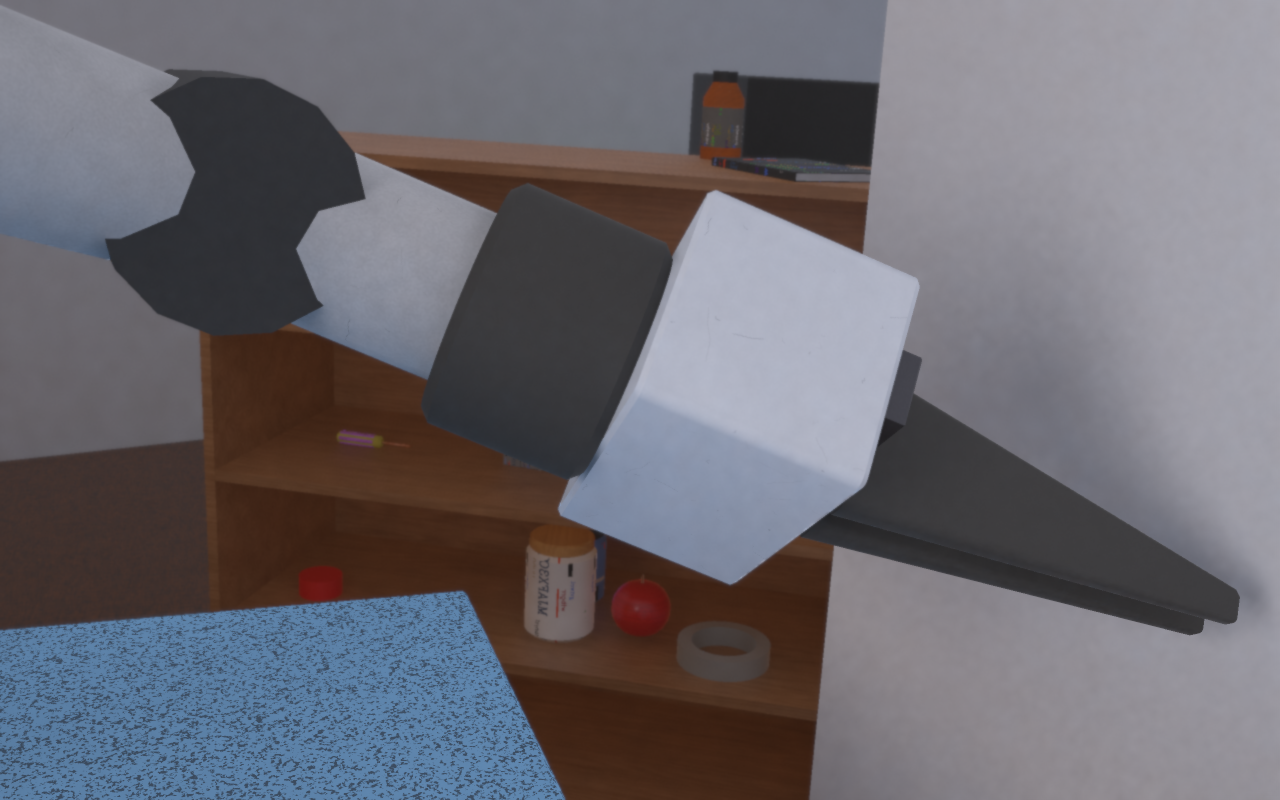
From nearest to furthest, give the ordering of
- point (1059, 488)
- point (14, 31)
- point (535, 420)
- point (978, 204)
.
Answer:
point (14, 31) < point (535, 420) < point (1059, 488) < point (978, 204)

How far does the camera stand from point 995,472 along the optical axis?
33.6cm

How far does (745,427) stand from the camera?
0.928 feet

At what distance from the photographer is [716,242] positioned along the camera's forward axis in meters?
0.299

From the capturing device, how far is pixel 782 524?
319mm

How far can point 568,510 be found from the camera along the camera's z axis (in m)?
0.361

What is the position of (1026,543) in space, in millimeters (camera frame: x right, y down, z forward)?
(102, 38, 331)

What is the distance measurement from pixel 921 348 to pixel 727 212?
0.835ft

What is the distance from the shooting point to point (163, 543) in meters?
2.712

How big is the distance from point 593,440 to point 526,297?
0.129 feet

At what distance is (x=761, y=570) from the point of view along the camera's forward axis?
1664mm

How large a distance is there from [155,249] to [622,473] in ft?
0.410

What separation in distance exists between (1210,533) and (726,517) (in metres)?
0.162

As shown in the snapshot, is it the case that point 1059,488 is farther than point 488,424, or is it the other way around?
point 1059,488

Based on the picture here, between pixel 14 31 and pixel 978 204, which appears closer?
pixel 14 31

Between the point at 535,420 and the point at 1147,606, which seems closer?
the point at 535,420

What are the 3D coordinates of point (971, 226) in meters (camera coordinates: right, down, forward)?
(0.132, -0.069, 0.498)

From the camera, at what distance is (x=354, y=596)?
158.1 centimetres

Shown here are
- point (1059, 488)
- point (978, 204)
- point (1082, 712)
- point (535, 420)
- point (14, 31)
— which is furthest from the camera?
point (978, 204)

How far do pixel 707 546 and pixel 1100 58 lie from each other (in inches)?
8.64

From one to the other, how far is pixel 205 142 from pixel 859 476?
0.556 ft

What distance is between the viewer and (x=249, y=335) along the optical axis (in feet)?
4.911

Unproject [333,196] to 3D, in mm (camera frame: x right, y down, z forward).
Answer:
(-75, -50, 307)
